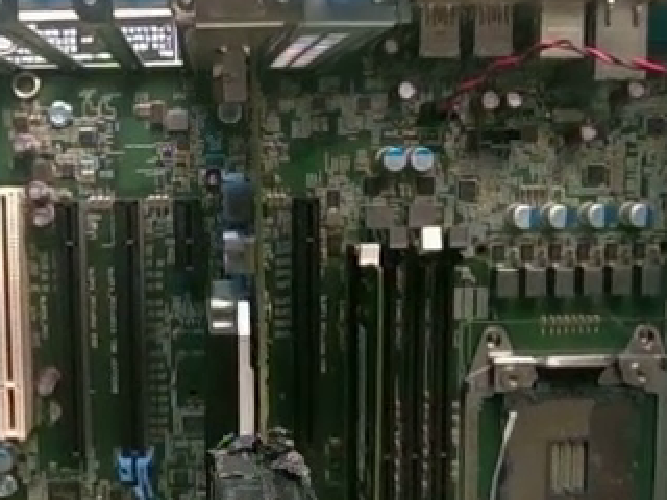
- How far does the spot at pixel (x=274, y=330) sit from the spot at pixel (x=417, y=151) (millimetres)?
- ~79 mm
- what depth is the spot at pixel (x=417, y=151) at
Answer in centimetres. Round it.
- ~28 cm
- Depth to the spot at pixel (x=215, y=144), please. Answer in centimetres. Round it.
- ~28 cm
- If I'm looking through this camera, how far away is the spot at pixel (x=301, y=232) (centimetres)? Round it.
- ~28 cm
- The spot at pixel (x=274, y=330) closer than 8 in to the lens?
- no
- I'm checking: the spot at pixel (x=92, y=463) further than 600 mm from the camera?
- no
